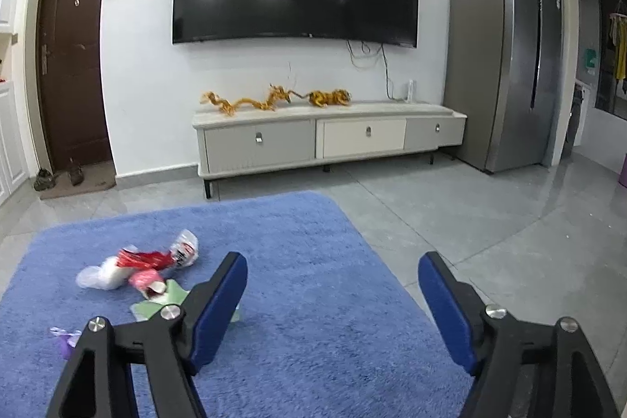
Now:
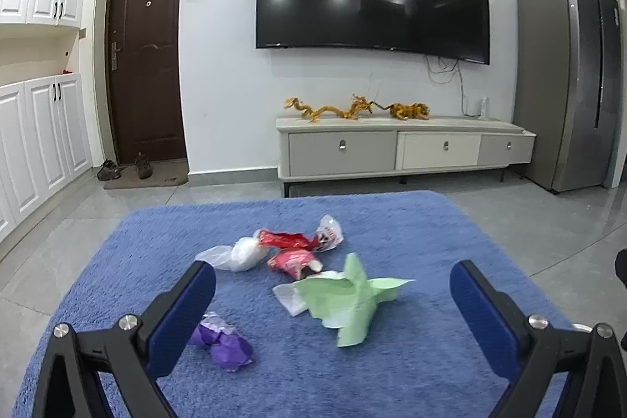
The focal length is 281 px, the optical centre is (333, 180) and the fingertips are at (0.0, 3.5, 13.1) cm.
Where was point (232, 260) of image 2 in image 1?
[100, 280]
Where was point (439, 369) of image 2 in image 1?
[271, 401]
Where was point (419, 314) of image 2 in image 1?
[260, 339]
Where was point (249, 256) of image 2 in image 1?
[113, 276]
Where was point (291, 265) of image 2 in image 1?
[140, 286]
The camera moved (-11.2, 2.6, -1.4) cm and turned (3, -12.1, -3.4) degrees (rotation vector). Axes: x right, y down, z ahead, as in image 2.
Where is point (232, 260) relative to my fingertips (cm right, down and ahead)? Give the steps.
Same point in image 1: (100, 280)
Lens distortion: too large to triangulate
Depth: about 28.3 cm
Right of the camera: about -11.0 cm
Down from the camera: about 8.7 cm
Offset = (right, down, depth) - fingertips = (-11.0, 8.7, 28.3) - (0.0, 3.5, 13.1) = (-11.0, 5.2, 15.2) cm
Is that point where the fingertips would close? no
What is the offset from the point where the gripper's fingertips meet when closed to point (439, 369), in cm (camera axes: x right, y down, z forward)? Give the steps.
Same point in image 1: (271, 401)
Lens distortion: too large to triangulate
Depth: about 17.8 cm
Right of the camera: about 8.7 cm
Down from the camera: about 15.5 cm
Offset = (right, down, depth) - fingertips = (8.7, 15.5, 17.8) - (0.0, 3.5, 13.1) = (8.7, 12.0, 4.7) cm
Is that point where the fingertips would close? no
